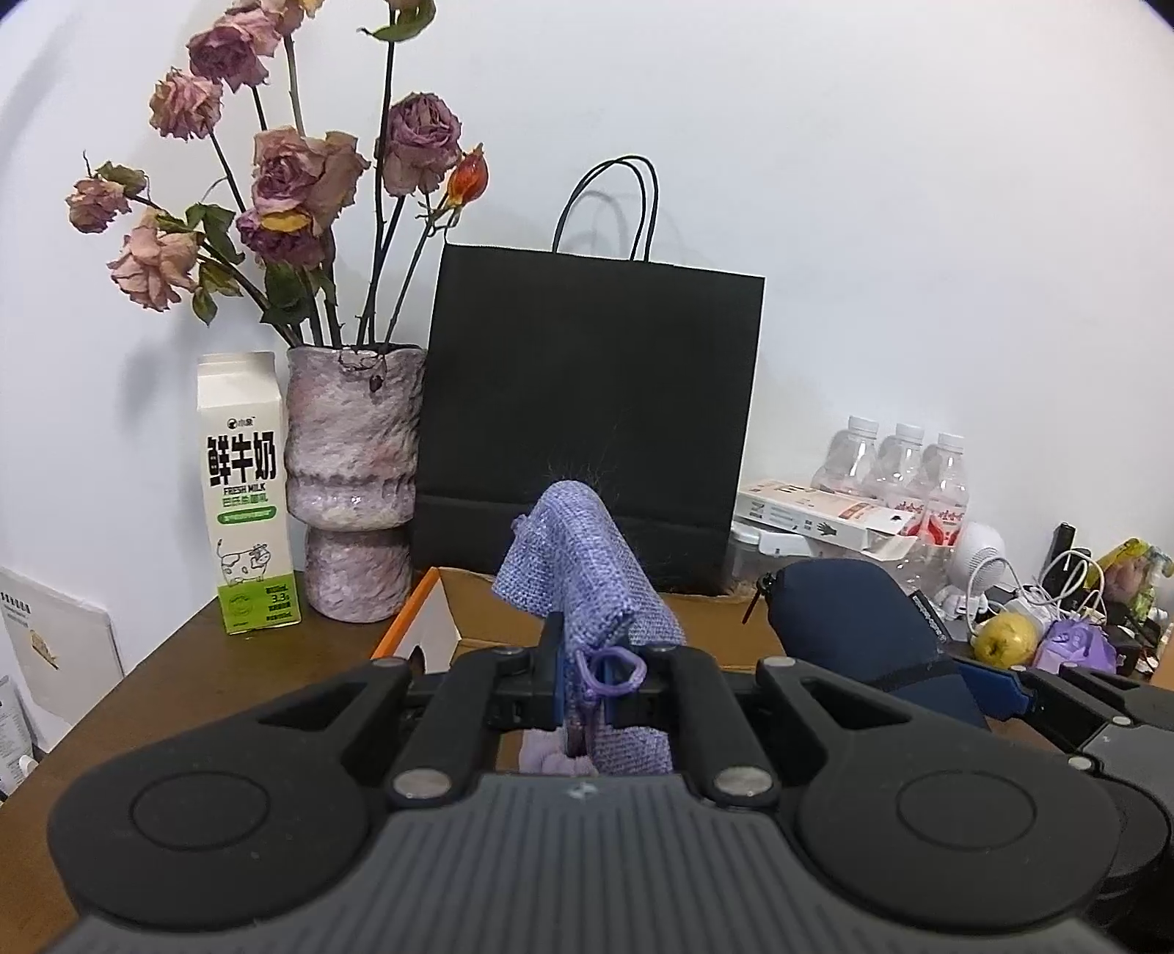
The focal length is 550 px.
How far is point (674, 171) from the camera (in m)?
0.46
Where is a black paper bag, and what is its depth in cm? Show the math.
Location: (594, 410)
Endpoints: (423, 386), (747, 420)
Span in the image = √((747 − 423)² + (420 − 386)²) = 326 px
Actual span ≈ 24.9 cm
Distance from the camera = focal length × actual span / span in the image = 550 × 24.9 / 326 = 42.0 cm
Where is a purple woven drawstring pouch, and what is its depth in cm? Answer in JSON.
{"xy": [587, 579], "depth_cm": 13.2}
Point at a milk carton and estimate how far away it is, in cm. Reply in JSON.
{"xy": [245, 492], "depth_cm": 37.5}
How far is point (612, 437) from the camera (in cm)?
41.2
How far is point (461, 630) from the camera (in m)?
0.44
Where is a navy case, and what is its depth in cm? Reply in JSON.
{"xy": [858, 616], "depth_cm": 17.1}
